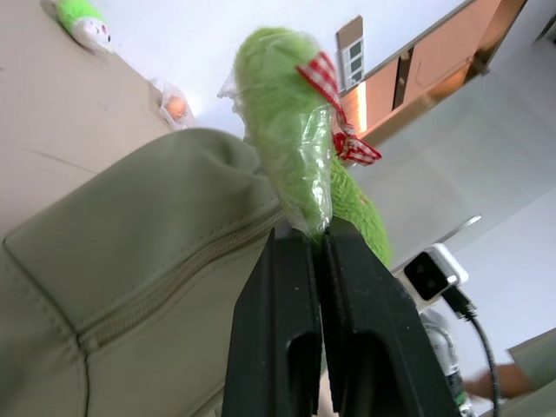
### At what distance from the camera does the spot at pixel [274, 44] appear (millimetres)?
86

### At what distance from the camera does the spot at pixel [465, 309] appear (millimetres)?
324

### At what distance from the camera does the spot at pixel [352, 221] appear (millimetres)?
102

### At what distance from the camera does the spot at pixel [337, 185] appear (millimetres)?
100

